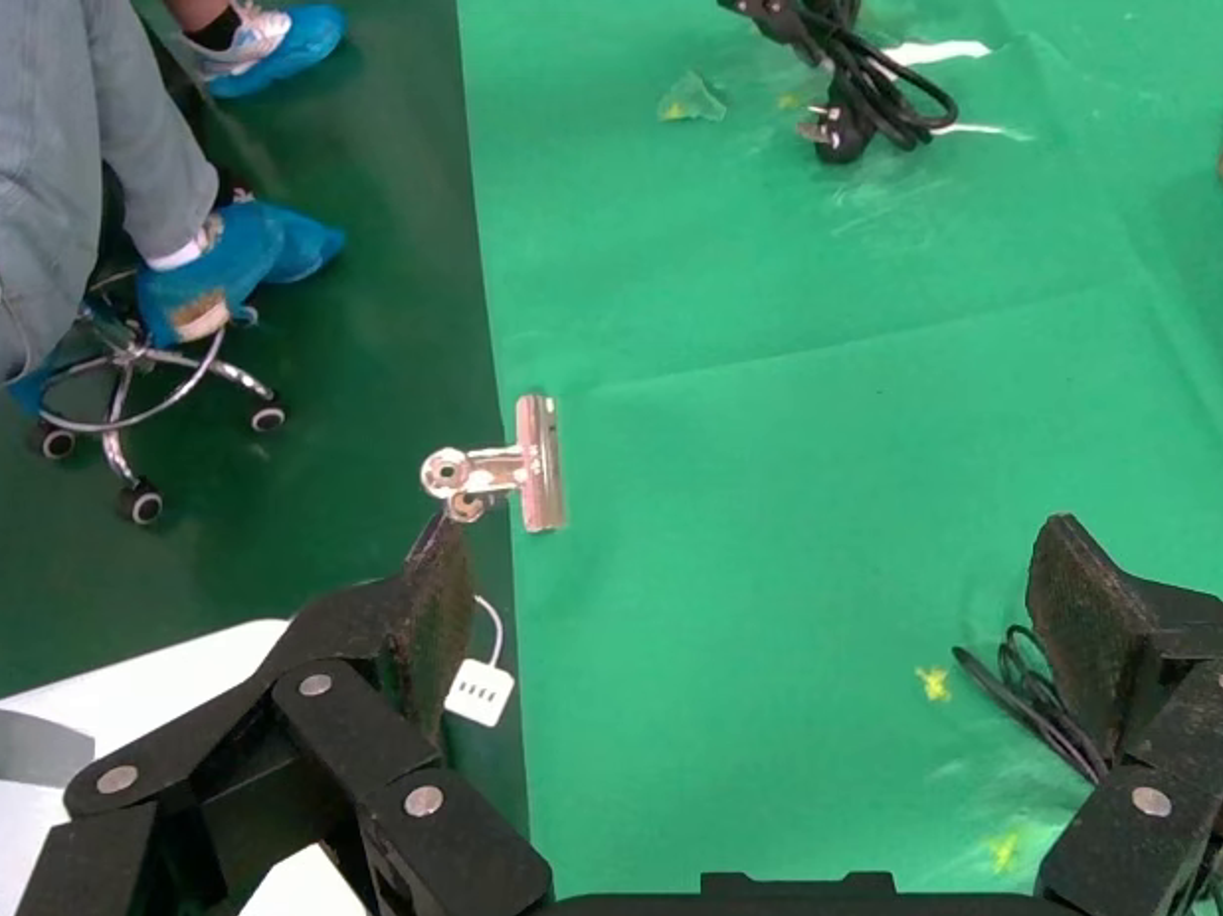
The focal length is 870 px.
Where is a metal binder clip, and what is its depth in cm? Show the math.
Position in the image: (466, 475)
Edge pixels: (421, 475), (559, 460)
Span in the image = √((559 − 421)² + (475 − 460)²) = 139 px
Physical span ≈ 6.9 cm
Distance from the camera = focal length × physical span / span in the image = 870 × 6.9 / 139 = 43.2 cm
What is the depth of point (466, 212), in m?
1.449
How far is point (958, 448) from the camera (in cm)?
39.6
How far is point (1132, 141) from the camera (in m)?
0.458
